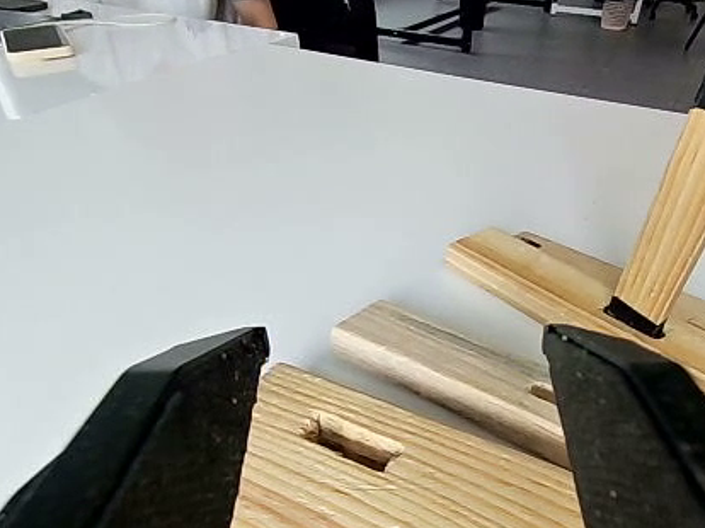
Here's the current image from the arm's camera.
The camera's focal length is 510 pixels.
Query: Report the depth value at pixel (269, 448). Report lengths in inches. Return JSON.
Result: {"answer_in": 7.5}
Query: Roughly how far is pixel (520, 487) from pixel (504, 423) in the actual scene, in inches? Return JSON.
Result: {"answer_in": 1.4}
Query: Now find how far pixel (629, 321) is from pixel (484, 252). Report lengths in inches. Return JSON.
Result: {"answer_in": 3.5}
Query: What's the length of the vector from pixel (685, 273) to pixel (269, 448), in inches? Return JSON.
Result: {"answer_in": 7.7}
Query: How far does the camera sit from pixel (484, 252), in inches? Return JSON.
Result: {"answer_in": 11.9}
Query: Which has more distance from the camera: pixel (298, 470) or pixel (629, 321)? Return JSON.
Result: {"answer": "pixel (629, 321)"}
